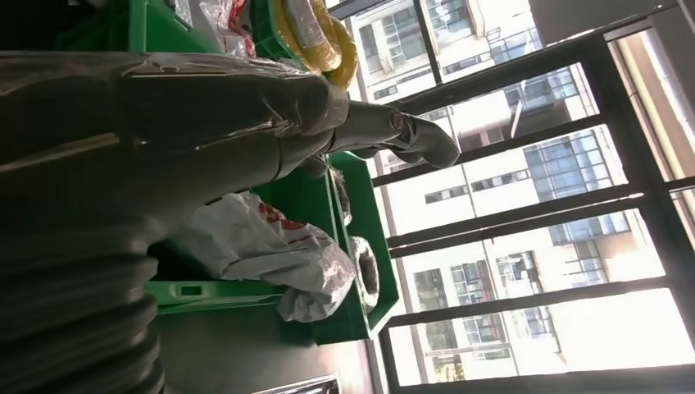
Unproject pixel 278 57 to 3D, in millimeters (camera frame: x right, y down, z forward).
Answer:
(-129, -260, 638)

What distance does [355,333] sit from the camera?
0.618m

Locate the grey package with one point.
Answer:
(263, 247)

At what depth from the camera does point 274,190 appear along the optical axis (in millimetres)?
654

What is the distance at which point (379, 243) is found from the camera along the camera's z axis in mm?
848

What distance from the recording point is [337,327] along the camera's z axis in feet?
2.065

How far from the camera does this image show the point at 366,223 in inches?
33.55

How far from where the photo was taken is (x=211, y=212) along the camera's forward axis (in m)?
0.341

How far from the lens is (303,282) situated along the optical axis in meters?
0.343

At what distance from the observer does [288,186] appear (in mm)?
647
